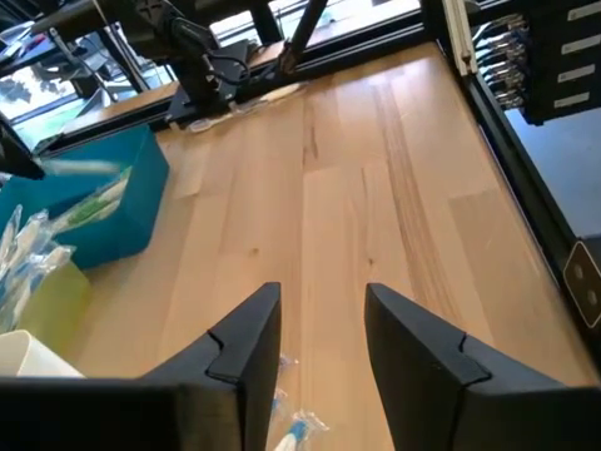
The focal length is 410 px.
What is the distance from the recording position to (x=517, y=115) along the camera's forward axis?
64.9 centimetres

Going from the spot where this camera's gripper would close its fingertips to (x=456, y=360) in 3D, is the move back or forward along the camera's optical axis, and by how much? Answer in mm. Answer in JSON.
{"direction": "back", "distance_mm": 44}

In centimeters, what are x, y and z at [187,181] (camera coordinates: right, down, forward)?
(-15.4, -6.0, 54.6)

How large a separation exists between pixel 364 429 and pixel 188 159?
1.444 feet

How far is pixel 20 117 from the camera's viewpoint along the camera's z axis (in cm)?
371.7

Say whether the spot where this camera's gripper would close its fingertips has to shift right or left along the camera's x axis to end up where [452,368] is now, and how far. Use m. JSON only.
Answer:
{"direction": "right", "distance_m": 0.018}

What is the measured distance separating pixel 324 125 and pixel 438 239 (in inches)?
9.31

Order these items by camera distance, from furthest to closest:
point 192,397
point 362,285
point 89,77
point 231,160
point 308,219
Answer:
point 89,77 → point 231,160 → point 308,219 → point 362,285 → point 192,397

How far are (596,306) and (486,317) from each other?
2.71 inches

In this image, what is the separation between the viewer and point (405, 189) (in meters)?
0.403

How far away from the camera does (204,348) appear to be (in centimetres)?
6.8

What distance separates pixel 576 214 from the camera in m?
1.246

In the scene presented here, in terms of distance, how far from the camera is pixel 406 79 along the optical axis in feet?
1.740

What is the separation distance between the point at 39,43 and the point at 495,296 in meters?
2.275

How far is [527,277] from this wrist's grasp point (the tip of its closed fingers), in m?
0.255

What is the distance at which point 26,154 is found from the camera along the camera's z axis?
1.383ft

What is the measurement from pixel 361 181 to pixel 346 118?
0.123 metres

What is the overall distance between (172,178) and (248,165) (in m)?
0.123

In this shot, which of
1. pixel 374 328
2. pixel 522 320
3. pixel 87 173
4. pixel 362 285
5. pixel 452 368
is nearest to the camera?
pixel 452 368

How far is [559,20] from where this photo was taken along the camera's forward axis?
53.5cm

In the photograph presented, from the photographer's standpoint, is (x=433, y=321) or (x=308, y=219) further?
(x=308, y=219)

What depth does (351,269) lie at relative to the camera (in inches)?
14.20

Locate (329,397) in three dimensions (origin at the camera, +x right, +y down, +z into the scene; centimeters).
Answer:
(2.1, 12.5, 29.2)

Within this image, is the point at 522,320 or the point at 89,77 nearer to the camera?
the point at 522,320

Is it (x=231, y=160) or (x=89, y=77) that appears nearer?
(x=231, y=160)

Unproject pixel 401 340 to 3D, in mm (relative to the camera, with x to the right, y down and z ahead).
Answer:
(20, 23, 80)

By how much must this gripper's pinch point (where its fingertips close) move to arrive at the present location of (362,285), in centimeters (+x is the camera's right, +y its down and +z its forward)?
(4.7, 3.0, 23.8)
